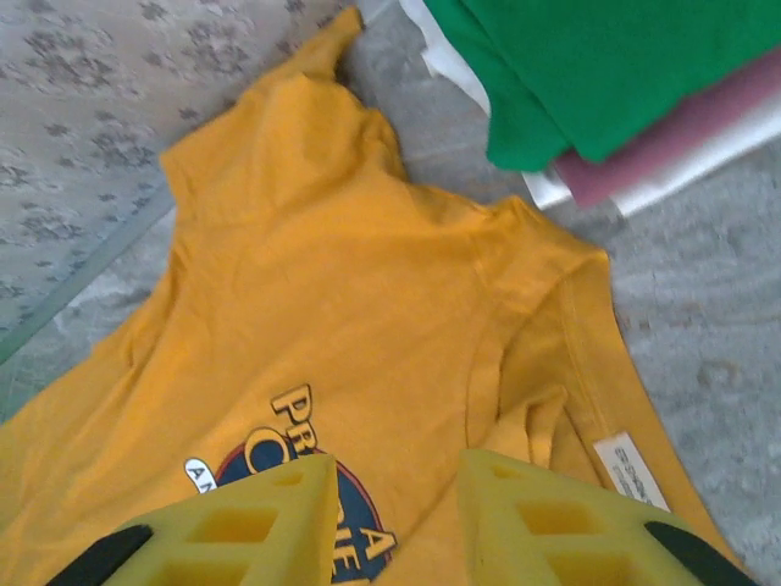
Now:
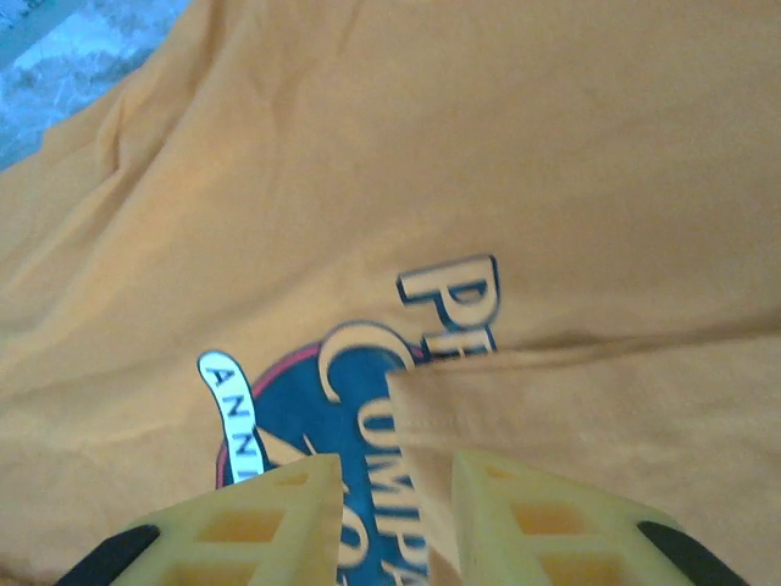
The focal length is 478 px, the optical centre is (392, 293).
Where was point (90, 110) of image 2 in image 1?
[115, 330]
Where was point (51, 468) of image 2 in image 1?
hidden
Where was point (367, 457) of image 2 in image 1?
hidden
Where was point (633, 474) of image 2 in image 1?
[378, 480]
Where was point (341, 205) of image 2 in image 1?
[242, 368]
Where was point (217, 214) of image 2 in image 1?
[186, 381]
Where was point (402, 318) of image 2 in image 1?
[276, 422]
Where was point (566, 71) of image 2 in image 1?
[319, 295]
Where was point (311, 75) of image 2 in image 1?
[220, 304]
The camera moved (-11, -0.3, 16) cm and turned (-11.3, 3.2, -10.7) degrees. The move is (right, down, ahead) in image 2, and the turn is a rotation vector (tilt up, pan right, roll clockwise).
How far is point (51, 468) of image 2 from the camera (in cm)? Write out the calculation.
Same point in image 1: hidden, so can't triangulate
Depth ≈ 26.9 cm
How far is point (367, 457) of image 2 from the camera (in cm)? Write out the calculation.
Same point in image 1: hidden, so can't triangulate
Depth ≈ 17.6 cm
